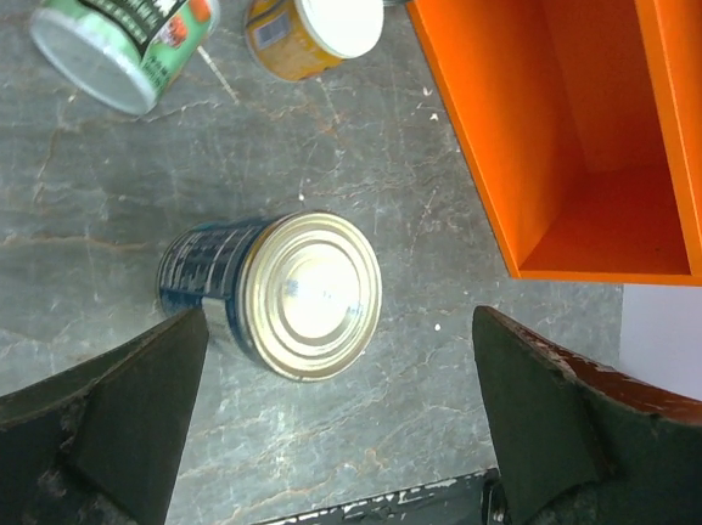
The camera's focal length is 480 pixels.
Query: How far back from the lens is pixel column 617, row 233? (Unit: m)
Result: Pixel column 617, row 233 appears at a camera distance of 0.506 m.
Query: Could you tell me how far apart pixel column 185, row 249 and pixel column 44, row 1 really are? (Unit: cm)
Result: The 3D distance between pixel column 185, row 249 and pixel column 44, row 1 comes to 13.4 cm.
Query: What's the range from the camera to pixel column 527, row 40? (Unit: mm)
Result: The distance between the lens and pixel column 527, row 40 is 542 mm.
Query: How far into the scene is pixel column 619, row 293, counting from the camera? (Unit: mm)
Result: Measured from the camera, pixel column 619, row 293 is 758 mm away.
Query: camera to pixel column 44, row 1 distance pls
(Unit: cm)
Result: The estimated depth of pixel column 44, row 1 from the camera is 20.8 cm.
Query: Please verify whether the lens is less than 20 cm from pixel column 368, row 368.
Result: No
